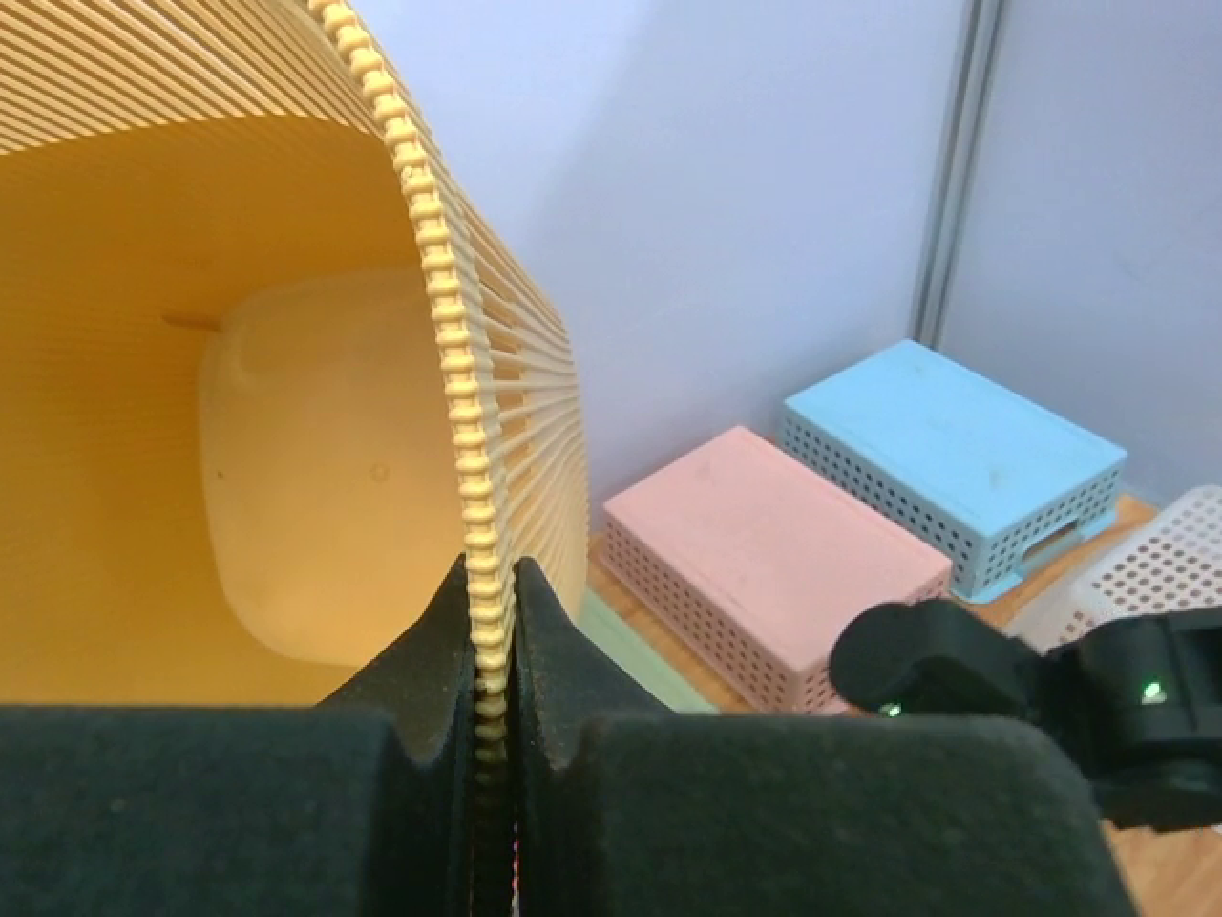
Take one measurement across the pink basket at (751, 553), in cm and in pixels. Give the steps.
True size ≈ 21.2 cm
Opposite edges: (689, 644), (831, 484)
Size in pixels = sqrt((831 - 689)^2 + (644 - 484)^2) = 214 px
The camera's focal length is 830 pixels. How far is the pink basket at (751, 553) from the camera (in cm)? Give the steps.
Depth = focal length * true size / size in pixels = 830 * 21.2 / 214 = 82.2 cm
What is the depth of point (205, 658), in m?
0.280
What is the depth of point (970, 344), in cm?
100.4
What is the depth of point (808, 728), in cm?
3.3
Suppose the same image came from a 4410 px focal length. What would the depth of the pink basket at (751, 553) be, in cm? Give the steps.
Depth = focal length * true size / size in pixels = 4410 * 21.2 / 214 = 436.9 cm
